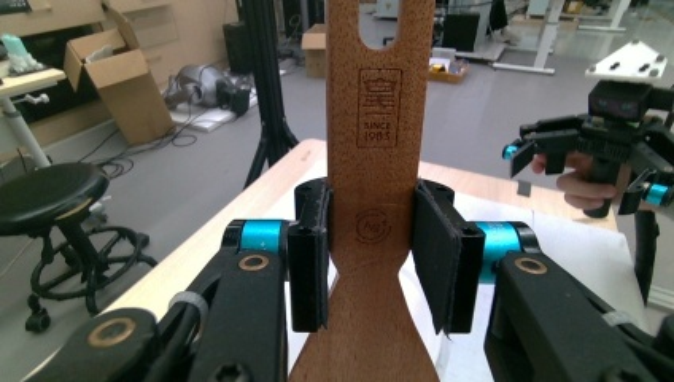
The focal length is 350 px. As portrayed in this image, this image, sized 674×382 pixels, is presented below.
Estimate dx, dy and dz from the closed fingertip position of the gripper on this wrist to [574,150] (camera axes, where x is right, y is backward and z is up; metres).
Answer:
(0.233, -0.237, 0.049)

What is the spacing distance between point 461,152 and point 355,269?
195.4 centimetres

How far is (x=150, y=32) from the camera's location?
250.2 cm

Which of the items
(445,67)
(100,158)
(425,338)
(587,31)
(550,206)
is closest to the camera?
(425,338)

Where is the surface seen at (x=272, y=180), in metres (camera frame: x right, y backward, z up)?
(-0.121, -0.647, 0.019)

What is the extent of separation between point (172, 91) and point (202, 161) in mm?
825

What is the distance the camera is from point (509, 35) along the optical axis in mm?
3626

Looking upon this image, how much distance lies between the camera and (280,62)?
341.1cm

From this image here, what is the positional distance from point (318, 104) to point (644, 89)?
2.335 m

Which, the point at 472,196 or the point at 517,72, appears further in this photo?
the point at 517,72

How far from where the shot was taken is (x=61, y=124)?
2.174 m

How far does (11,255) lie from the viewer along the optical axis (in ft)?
4.539

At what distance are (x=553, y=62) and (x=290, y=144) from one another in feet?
9.686

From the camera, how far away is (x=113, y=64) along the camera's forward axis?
175.4cm

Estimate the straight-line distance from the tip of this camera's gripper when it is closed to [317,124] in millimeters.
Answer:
2192

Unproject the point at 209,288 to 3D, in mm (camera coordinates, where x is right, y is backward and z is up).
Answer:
(-26, -70, -20)

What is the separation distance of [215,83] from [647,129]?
2435 mm

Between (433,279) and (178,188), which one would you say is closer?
(433,279)

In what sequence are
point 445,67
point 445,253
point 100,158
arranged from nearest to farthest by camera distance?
point 445,253
point 100,158
point 445,67

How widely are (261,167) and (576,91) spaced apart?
98.36 inches

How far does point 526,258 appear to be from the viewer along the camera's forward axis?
7.0cm

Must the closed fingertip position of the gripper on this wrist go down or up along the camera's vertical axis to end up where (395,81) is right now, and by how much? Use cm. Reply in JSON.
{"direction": "up", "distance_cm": 3.6}

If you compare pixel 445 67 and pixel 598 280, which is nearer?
pixel 598 280

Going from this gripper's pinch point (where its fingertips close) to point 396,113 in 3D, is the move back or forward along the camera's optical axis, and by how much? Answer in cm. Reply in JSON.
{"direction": "back", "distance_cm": 2.2}

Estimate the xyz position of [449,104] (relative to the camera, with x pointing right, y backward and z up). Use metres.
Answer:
(0.797, -2.456, 0.618)

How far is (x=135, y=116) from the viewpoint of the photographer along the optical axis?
2.008 metres

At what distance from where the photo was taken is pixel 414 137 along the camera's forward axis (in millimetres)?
93
